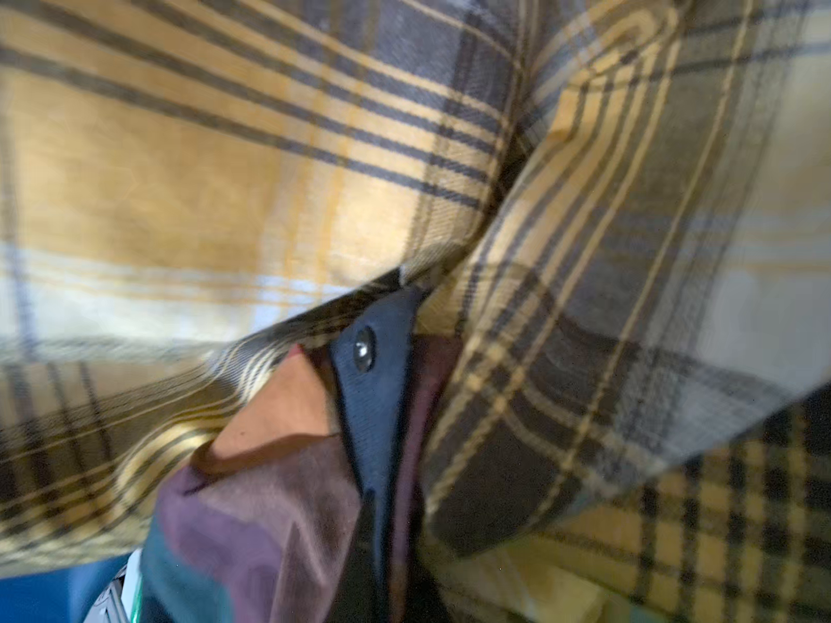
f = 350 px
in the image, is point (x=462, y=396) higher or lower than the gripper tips Higher.
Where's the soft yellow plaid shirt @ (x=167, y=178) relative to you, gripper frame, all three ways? 49 mm left, 77 mm up, 18 mm forward.
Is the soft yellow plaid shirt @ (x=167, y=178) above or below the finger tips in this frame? Above.
